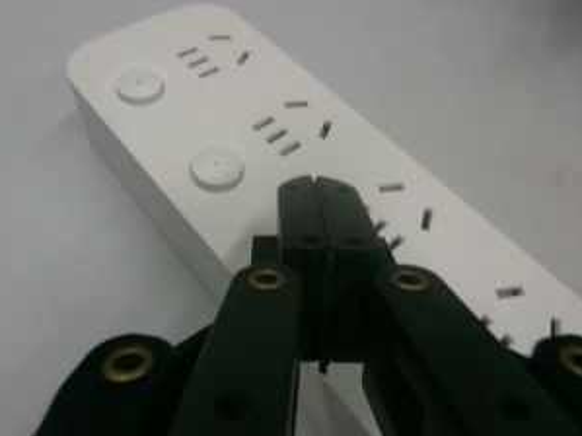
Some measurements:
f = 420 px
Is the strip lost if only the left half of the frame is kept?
No.
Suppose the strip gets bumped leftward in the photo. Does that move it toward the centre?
No.
